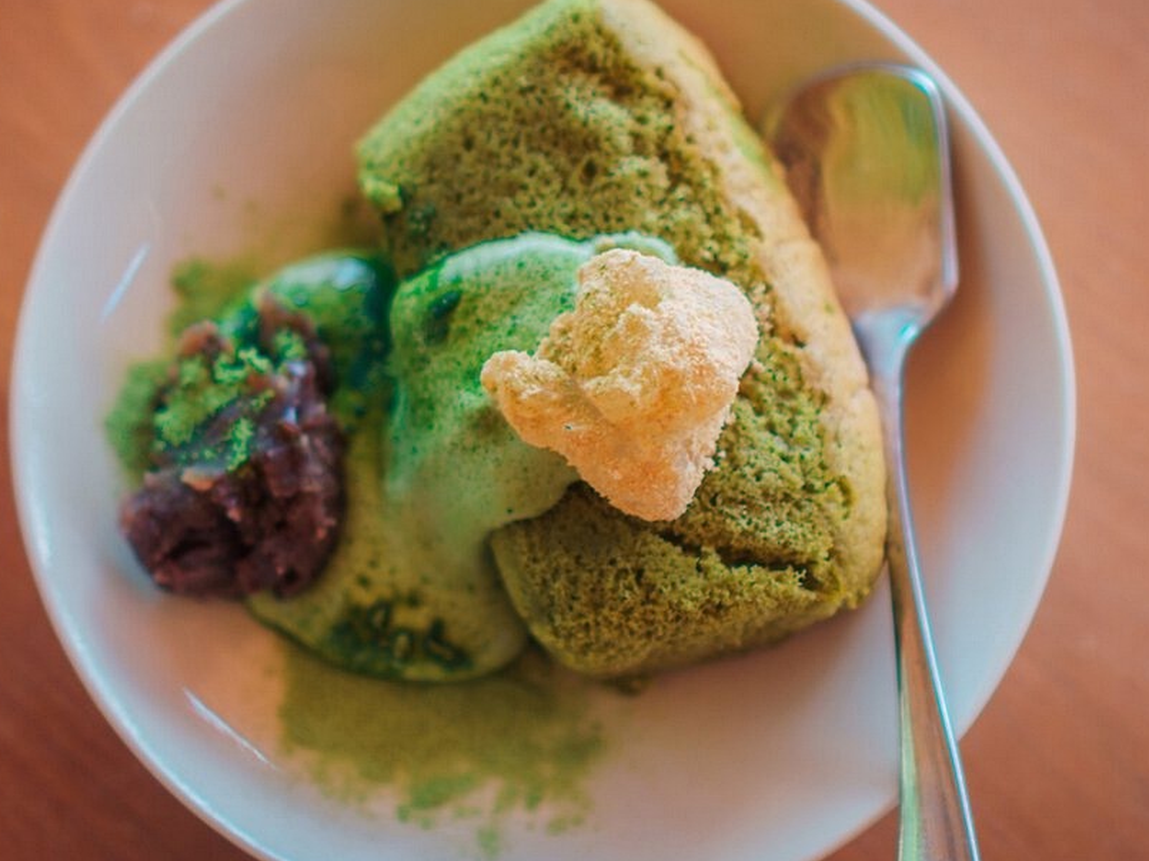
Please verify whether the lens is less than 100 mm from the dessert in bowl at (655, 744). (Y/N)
N.

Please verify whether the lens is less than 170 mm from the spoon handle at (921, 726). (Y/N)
N.

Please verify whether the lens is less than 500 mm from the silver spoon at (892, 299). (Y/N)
Y.

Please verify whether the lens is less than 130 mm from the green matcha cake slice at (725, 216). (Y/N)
N.

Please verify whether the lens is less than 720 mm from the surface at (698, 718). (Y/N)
Y.

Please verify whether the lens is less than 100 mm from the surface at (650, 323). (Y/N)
N.

